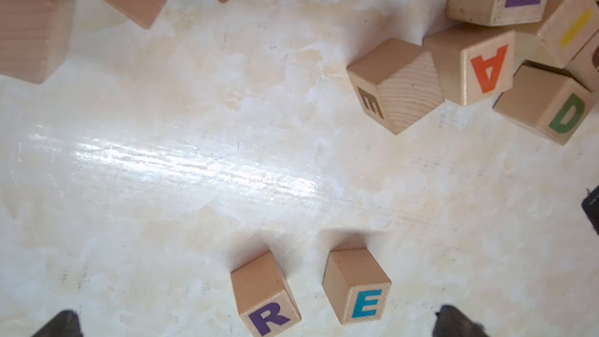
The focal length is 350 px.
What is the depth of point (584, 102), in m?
0.188
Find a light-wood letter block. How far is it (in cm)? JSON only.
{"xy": [266, 305], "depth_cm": 19.4}
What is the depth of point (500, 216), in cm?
25.4
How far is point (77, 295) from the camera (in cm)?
20.0
